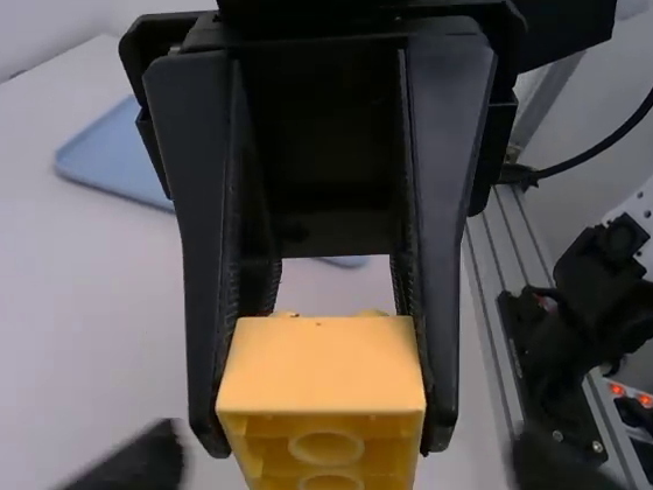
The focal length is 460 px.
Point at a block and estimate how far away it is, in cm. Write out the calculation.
Pixel: (328, 366)
Endpoints: (218, 418), (423, 418)
Size in the image = 423 - 218 = 205 px
Actual size ≈ 3.0 cm
Depth = focal length · actual size / size in the image = 460 · 3.0 / 205 = 6.7 cm
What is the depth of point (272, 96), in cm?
10.8
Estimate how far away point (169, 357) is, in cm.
38.4
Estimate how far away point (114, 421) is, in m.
0.331
